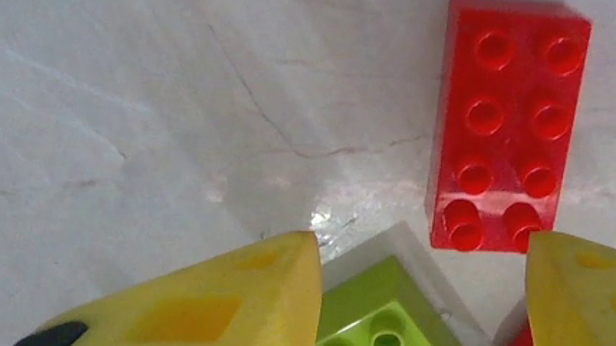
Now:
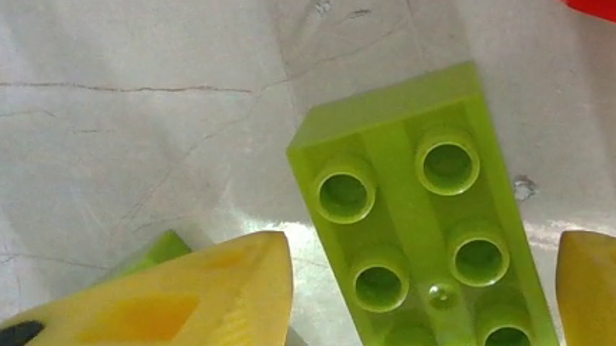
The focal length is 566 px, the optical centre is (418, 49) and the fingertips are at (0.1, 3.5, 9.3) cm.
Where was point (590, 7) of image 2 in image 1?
[442, 245]
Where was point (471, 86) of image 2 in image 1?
[391, 290]
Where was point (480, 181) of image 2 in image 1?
out of view
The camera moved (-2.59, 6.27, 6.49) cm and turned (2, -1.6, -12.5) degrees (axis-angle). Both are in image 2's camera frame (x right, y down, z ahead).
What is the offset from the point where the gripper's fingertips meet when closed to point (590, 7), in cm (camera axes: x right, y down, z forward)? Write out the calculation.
Same point in image 1: (442, 245)
Lens distortion: small
Without the rotation = (442, 245) rotated by (-2, 1.6, 12.5) degrees = (412, 270)
Parallax in y = 270 - 7 = 263 px
Pixels from centre = 270 - 49 = 221 px
Depth = (focal length * move down - pixels from centre * move ahead) / parallax = (566 * 6.27 - 221 * 6.49) / 263 = (3548.82 - 1434.29) / 263 = 2114.53 / 263 = 8.0 cm
Right of the camera = (x - centre x) * depth / focal length = (590 - 418) * 8.0 / 566 = 2.4 cm
Down from the camera = (y - centre y) * depth / focal length = (7 - 49) * 8.0 / 566 = -0.6 cm
From the fingertips = (right, down, depth) - fingertips = (2.4, -0.6, 8.0) - (0.1, 3.5, 9.3) = (2.3, -4.1, -1.3) cm
Between the fingers? no
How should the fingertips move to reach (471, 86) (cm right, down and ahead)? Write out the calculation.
Same point in image 1: (391, 290)
Lens distortion: small
Without the rotation = (391, 290) rotated by (-2, 1.6, 12.5) degrees = (352, 303)
Parallax in y = 303 - 86 = 217 px
Pixels from centre = 303 - 49 = 254 px
Depth = (focal length * move down - pixels from centre * move ahead) / parallax = (566 * 6.27 - 254 * 6.49) / 217 = (3548.82 - 1648.46) / 217 = 1900.36 / 217 = 8.8 cm
Right of the camera = (x - centre x) * depth / focal length = (471 - 418) * 8.8 / 566 = 0.8 cm
Down from the camera = (y - centre y) * depth / focal length = (86 - 49) * 8.8 / 566 = 0.6 cm
From the fingertips = (right, down, depth) - fingertips = (0.8, 0.6, 8.8) - (0.1, 3.5, 9.3) = (0.7, -2.9, -0.5) cm
Between the fingers? no
